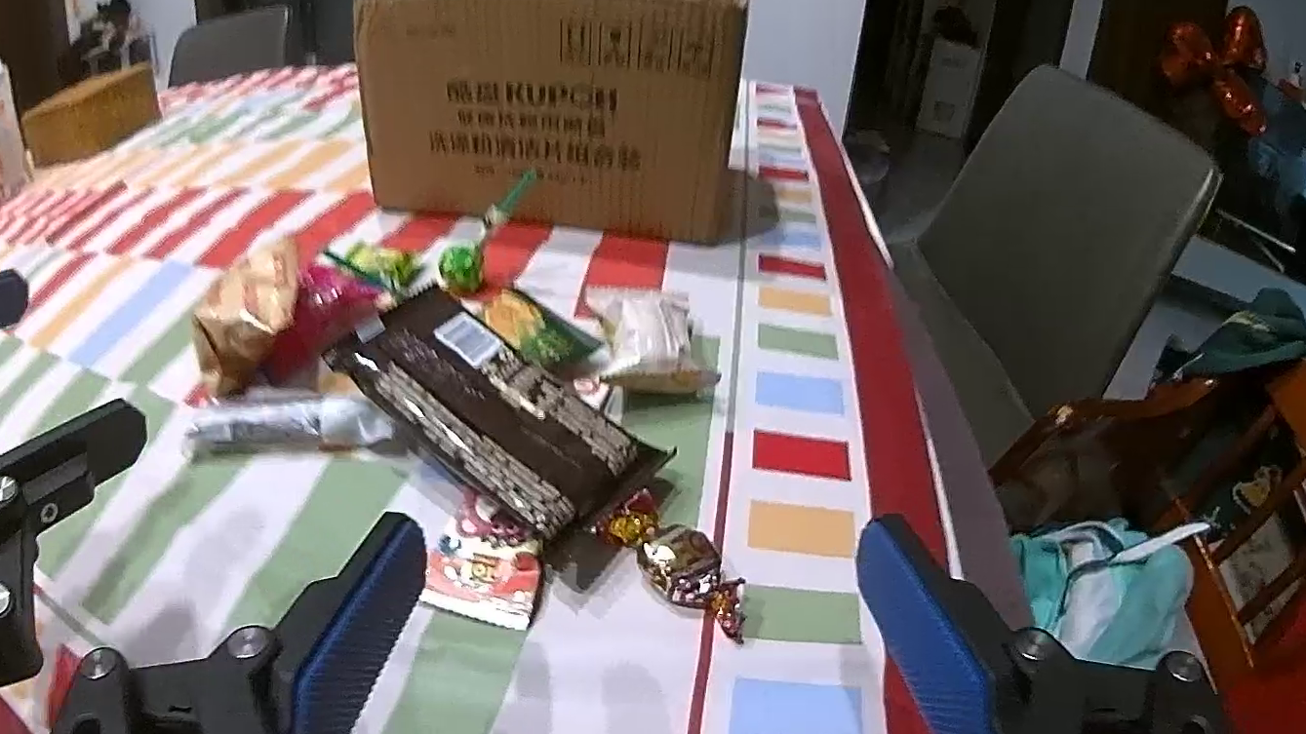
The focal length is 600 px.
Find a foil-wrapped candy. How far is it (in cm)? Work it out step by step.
Position in the image: (679, 558)
Opposite edges: (659, 592), (709, 538)
Size in pixels = √((709 − 659)² + (592 − 538)²) = 74 px
Real size ≈ 2.3 cm
Depth = focal length × real size / size in pixels = 600 × 2.3 / 74 = 18.6 cm
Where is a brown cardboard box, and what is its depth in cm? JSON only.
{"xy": [603, 82], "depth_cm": 30.4}
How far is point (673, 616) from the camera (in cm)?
17.9
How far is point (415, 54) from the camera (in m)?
0.306
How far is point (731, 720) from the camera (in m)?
0.150
